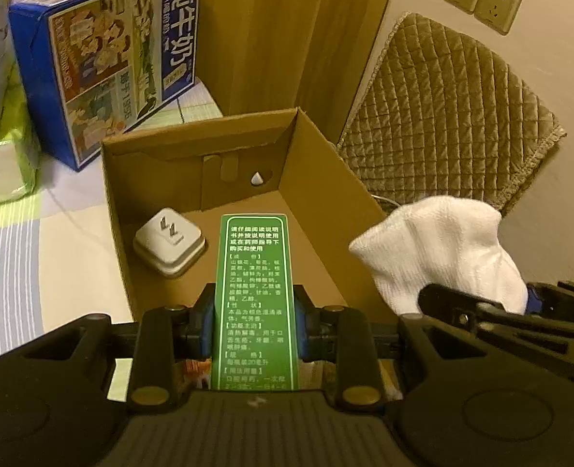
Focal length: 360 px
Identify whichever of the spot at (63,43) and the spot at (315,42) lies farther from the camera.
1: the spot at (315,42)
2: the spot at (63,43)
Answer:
1
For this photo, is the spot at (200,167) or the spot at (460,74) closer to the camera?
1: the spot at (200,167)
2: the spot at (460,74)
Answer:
1
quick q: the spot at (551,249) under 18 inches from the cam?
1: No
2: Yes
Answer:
1
